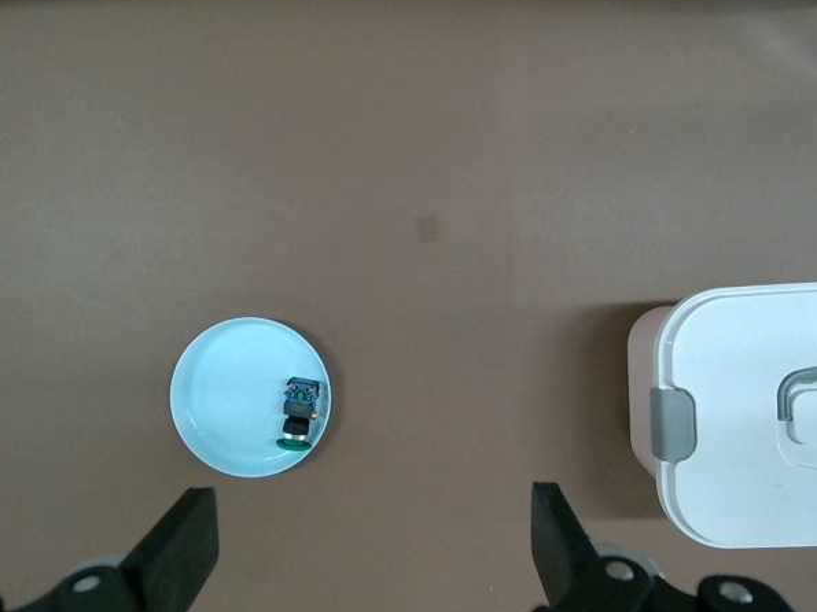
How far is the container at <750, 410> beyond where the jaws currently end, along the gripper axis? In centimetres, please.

29.8 cm forward.

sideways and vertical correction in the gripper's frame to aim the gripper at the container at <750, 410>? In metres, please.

It's 0.310 m right and 0.069 m down in the gripper's frame.

